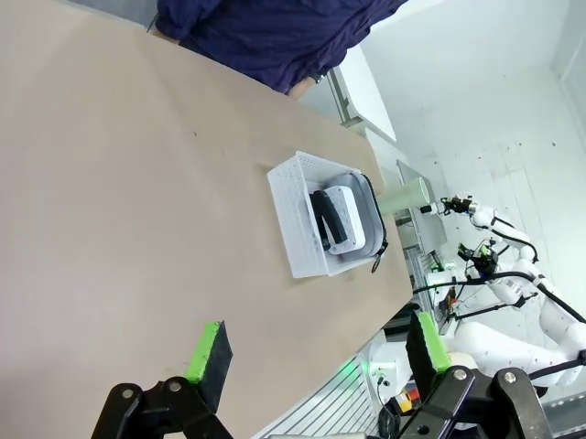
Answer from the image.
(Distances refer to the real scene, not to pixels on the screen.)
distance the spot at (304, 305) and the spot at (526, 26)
About 2905 millimeters

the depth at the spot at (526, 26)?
About 1886 millimeters

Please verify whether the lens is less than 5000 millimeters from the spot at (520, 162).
Yes

